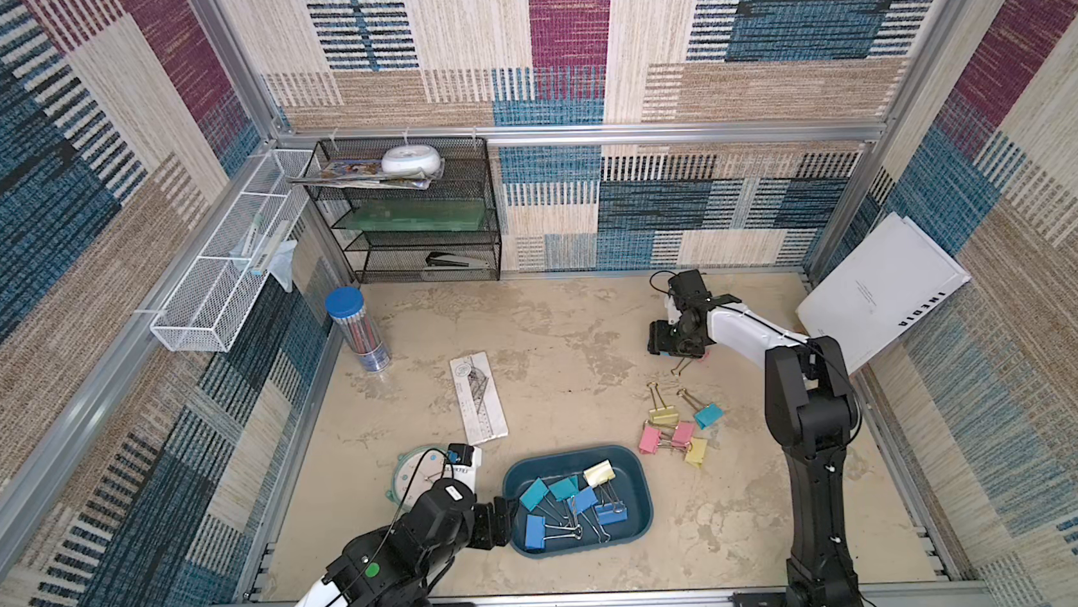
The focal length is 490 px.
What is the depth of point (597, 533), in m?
0.830
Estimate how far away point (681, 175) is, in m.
1.065
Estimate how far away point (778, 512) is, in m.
0.861
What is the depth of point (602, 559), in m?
0.819
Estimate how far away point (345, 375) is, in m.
1.048
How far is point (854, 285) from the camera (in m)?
0.935
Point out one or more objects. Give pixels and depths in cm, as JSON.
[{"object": "teal plastic storage box", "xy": [564, 500], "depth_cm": 85.6}, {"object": "packaged ruler card", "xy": [484, 420], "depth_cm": 97.2}, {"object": "green tray on shelf", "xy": [454, 213], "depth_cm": 107.9}, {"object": "blue-lid pencil tube", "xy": [347, 306], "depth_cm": 91.5}, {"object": "black wire shelf rack", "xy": [400, 208], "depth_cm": 102.4}]
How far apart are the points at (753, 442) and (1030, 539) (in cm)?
40.0
